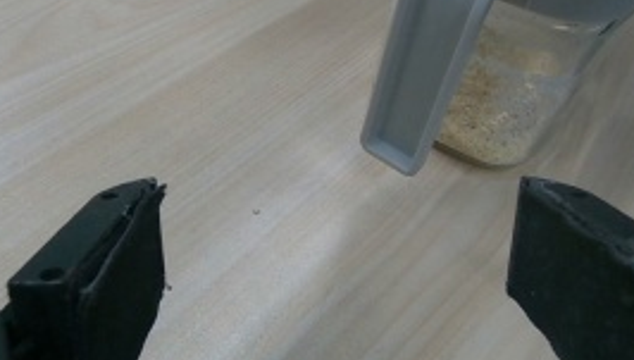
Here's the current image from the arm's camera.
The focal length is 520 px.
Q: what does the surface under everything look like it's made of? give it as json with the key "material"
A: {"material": "wood or wood-look laminate"}
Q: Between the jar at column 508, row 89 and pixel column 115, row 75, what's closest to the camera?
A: The jar at column 508, row 89
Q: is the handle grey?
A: yes, the handle is grey.
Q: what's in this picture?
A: a clear container with a grey handle and some tan grainy stuff inside sits on a pale wood-look surface, with two black gripper fingers at the sides of the view.
